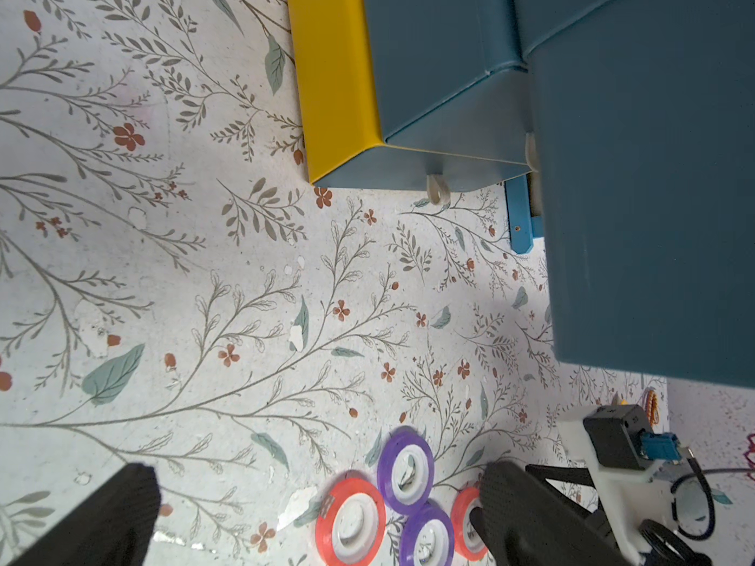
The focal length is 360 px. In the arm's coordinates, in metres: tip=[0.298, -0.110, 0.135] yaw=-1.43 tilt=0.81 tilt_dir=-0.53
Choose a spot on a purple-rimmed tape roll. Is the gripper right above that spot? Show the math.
Purple-rimmed tape roll: pixel (403, 471)
Going straight down, the gripper lands at: (201, 401)
Offset right in the image ≈ 0.153 m
Offset up in the image ≈ -0.064 m
Image right, in the arm's axes = (cos(yaw), sin(yaw)) = (cos(-1.43), sin(-1.43)) = (0.140, -0.990)
Image up, in the arm's axes = (-sin(yaw), cos(yaw)) = (0.990, 0.140)
Move = offset right × image right + offset up × image up = 0.153 × (0.140, -0.990) + (-0.064) × (0.990, 0.140) = (-0.042, -0.160) m
New position = tip + move = (0.298, -0.110) + (-0.042, -0.160) = (0.256, -0.270) m
Length of the move = √((-0.042)² + (-0.160)²) = 0.165 m
Lined up (within 0.02 m)? 0.165 ≥ 0.02, so no
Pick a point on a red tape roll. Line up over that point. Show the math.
Red tape roll: pixel (349, 539)
Going straight down, the gripper lands at: (201, 401)
Offset right in the image ≈ 0.102 m
Offset up in the image ≈ -0.095 m
Image right, in the arm's axes = (cos(yaw), sin(yaw)) = (cos(-1.43), sin(-1.43)) = (0.140, -0.990)
Image up, in the arm's axes = (-sin(yaw), cos(yaw)) = (0.990, 0.140)
Move = offset right × image right + offset up × image up = 0.102 × (0.140, -0.990) + (-0.095) × (0.990, 0.140) = (-0.080, -0.114) m
New position = tip + move = (0.298, -0.110) + (-0.080, -0.114) = (0.218, -0.224) m
Length of the move = √((-0.080)² + (-0.114)²) = 0.139 m
Lined up already (within 0.02 m)? 0.139 ≥ 0.02, so no
